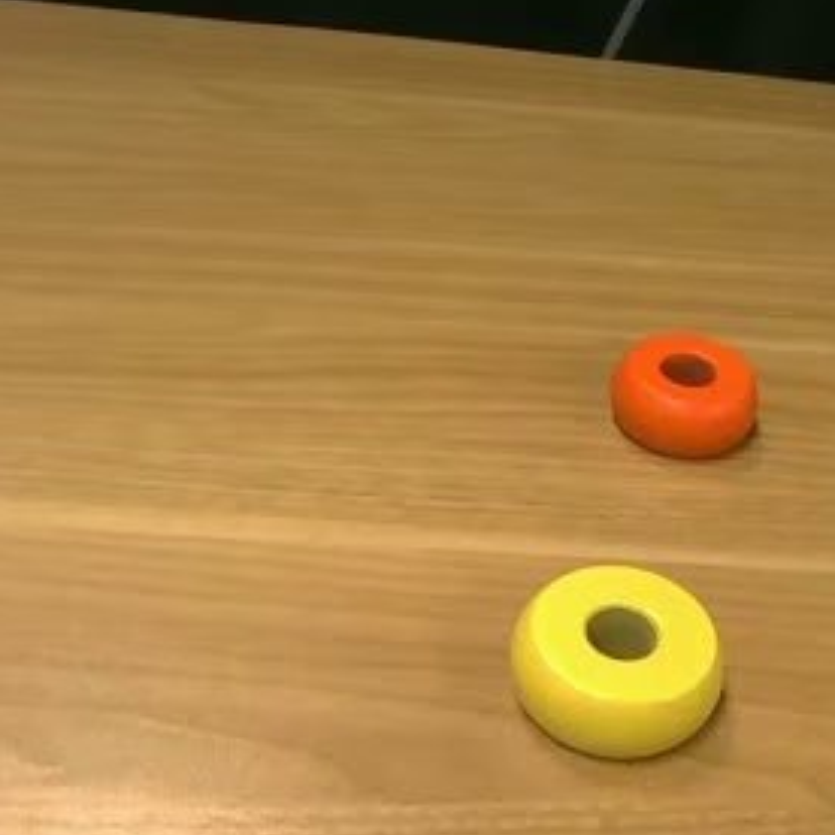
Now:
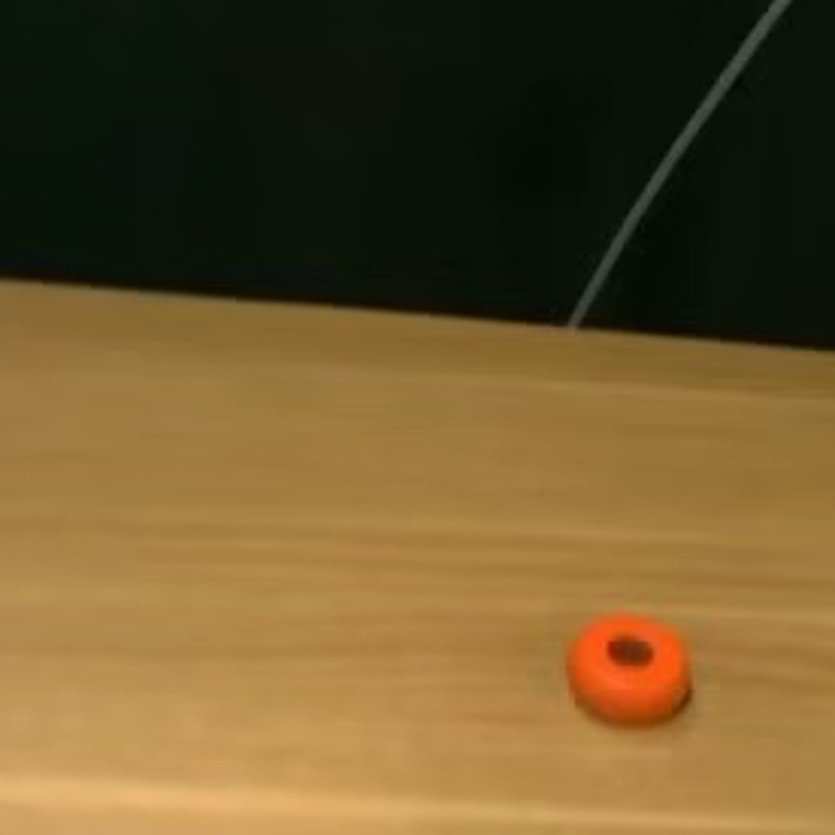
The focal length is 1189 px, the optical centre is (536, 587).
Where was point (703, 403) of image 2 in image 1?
[760, 136]
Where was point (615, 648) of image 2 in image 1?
[671, 368]
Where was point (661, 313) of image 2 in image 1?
[705, 59]
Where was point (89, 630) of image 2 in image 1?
[43, 345]
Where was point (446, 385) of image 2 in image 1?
[464, 109]
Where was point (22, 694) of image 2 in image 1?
out of view
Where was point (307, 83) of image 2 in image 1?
out of view
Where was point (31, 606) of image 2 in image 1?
out of view
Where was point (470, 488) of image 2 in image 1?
[493, 212]
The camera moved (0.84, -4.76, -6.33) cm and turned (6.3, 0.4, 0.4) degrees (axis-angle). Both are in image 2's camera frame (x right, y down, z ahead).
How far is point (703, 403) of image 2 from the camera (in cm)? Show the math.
In image 1: (760, 136)
Lens distortion: small
Corrected for the turn = (760, 136) rotated by (-6.3, -0.4, -0.4) degrees = (741, 279)
Shift in y = 279 - 403 = -124 px
Pixels from centre = 279 - 587 = -308 px
Depth = (focal length * move down - pixels from centre * move ahead) / shift = (1189 * (-4.76) - (-308) * (-6.33)) / (-124) = (-5659.64 - 1949.64) / (-124) = -7609.28 / (-124) = 61.4 cm
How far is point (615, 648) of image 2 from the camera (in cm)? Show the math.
In image 1: (671, 368)
Lens distortion: small
Corrected for the turn = (671, 368) rotated by (-6.3, -0.4, -0.4) degrees = (660, 500)
Shift in y = 500 - 648 = -148 px
Pixels from centre = 500 - 587 = -87 px
Depth = (focal length * move down - pixels from centre * move ahead) / shift = (1189 * (-4.76) - (-87) * (-6.33)) / (-148) = (-5659.64 - 550.71) / (-148) = -6210.35 / (-148) = 42.0 cm
